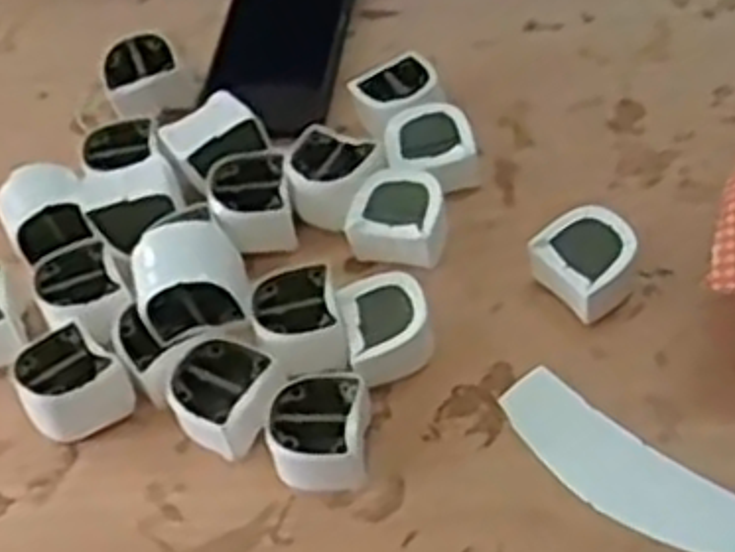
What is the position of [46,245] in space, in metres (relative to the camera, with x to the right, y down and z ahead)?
(-0.168, -0.014, 0.674)

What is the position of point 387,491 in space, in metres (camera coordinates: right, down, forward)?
(0.010, 0.100, 0.541)

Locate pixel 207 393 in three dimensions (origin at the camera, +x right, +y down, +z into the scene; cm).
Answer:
(-7.2, 5.6, 56.7)

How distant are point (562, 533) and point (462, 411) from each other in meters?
0.08

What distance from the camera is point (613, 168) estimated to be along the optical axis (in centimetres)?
63.8

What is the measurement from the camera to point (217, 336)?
580 millimetres

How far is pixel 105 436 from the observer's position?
23.70 inches

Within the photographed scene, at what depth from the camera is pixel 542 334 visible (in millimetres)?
579

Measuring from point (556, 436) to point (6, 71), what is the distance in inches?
18.45

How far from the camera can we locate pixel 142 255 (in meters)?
0.58

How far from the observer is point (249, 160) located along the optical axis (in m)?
0.66

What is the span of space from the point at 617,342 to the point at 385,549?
6.03 inches

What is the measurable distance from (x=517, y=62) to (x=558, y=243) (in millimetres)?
175

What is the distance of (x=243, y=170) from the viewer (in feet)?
2.15

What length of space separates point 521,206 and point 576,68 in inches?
4.44

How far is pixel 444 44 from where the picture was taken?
73.5cm

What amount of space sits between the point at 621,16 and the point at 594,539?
1.174 ft

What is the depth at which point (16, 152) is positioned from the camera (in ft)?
2.51
